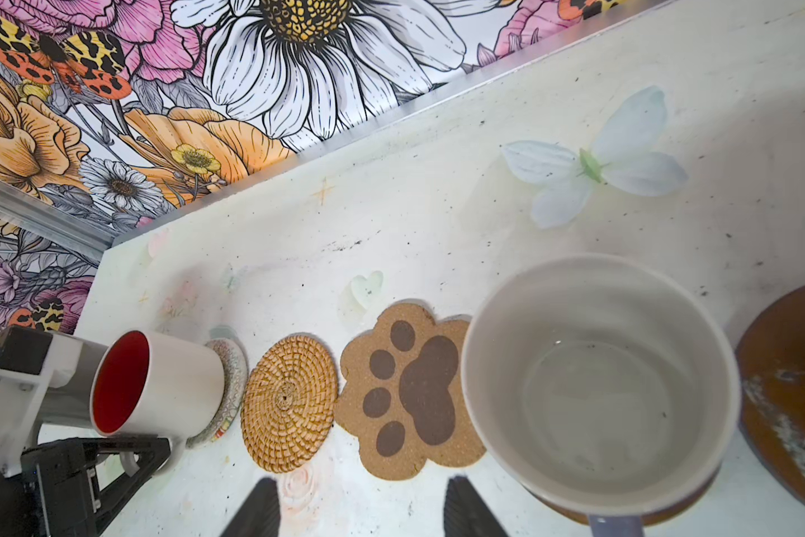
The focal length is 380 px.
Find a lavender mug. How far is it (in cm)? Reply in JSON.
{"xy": [601, 387], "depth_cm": 20.3}
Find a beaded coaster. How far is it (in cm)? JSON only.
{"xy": [230, 357], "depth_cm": 38.9}
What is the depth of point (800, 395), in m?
0.165
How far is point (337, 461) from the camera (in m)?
0.286
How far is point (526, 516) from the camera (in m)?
0.212
